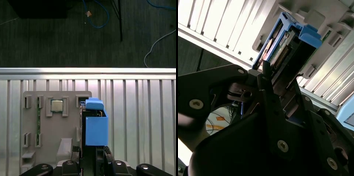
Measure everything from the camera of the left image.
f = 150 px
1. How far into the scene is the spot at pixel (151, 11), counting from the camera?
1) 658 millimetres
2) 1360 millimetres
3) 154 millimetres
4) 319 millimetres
2
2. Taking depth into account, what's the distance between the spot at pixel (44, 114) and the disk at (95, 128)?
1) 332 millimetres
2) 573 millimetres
1
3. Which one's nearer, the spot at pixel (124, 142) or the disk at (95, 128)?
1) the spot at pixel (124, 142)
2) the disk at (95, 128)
2
